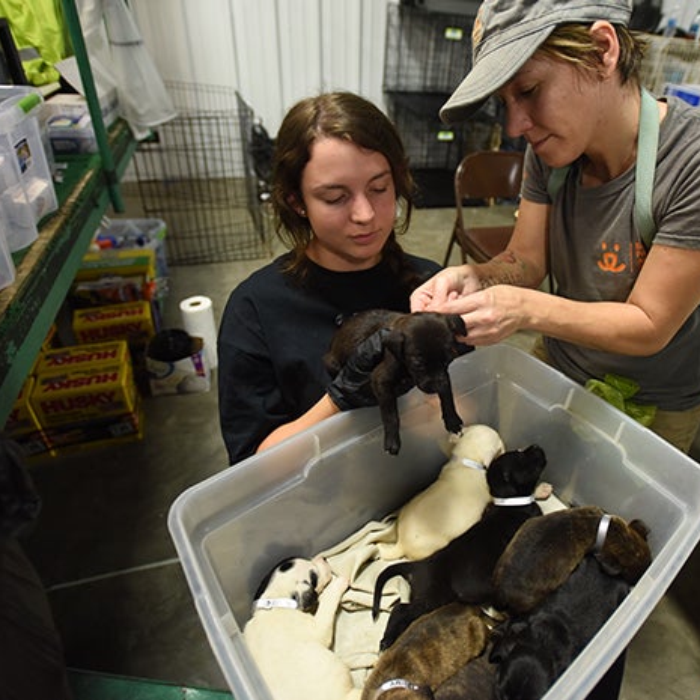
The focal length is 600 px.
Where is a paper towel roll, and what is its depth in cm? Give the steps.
Location: (200, 324)
Edge pixels: (191, 297), (216, 368)
Size in pixels = sqrt((216 - 191)^2 + (368 - 297)^2) = 75 px
Real size: about 24.7 cm
Distance = focal length * real size / size in pixels = 600 * 24.7 / 75 = 197.6 cm
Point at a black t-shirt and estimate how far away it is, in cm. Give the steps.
Location: (289, 342)
Edge pixels: (220, 428), (407, 256)
Size in pixels = sqrt((407 - 220)^2 + (428 - 256)^2) = 254 px
Real size: about 42.9 cm
Distance = focal length * real size / size in pixels = 600 * 42.9 / 254 = 101.3 cm
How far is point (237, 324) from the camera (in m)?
0.99
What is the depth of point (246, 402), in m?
0.99
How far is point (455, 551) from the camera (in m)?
1.03
